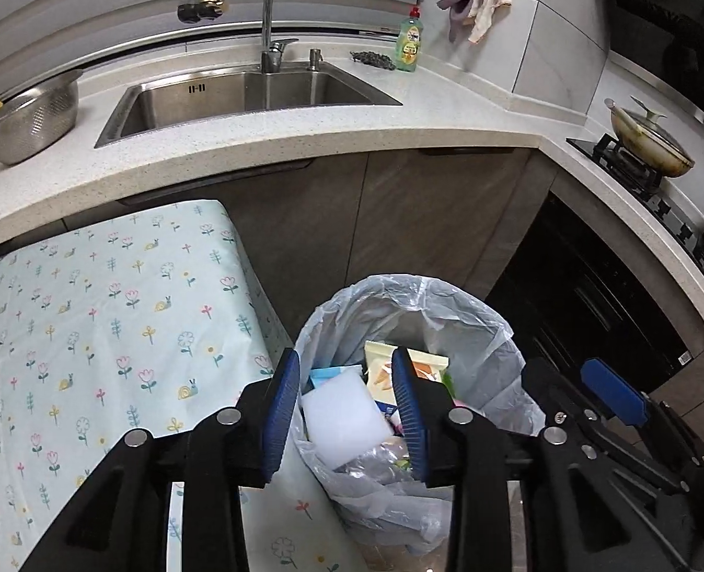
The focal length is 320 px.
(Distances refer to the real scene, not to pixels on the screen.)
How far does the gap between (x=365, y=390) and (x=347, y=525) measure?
0.136m

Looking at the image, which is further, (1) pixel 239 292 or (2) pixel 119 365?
(1) pixel 239 292

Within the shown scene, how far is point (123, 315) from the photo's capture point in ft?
0.868

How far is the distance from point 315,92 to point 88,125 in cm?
58.8

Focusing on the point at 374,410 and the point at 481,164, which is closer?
the point at 374,410

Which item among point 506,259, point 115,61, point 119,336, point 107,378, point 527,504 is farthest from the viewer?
point 506,259

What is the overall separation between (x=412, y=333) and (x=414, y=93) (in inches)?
22.67

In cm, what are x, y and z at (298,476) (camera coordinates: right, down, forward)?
(-3.8, 14.0, 20.4)

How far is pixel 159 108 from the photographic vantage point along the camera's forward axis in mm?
632

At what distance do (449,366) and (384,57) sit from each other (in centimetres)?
88.5

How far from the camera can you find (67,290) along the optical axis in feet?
0.875

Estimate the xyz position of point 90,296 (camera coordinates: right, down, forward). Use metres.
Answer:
(-0.289, 0.015, 0.269)

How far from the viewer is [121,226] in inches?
13.55

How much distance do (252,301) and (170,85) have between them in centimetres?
70.9

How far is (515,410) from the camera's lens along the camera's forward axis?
28.4 centimetres

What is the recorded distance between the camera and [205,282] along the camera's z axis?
1.006 feet

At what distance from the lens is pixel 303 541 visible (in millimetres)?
171

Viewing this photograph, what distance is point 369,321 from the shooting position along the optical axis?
365 millimetres

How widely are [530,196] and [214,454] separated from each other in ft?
3.021

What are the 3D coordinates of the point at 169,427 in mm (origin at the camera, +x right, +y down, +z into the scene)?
(-144, 115, 208)

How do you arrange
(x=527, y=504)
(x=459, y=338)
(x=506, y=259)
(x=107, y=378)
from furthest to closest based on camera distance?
(x=506, y=259)
(x=459, y=338)
(x=107, y=378)
(x=527, y=504)

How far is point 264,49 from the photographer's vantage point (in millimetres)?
631
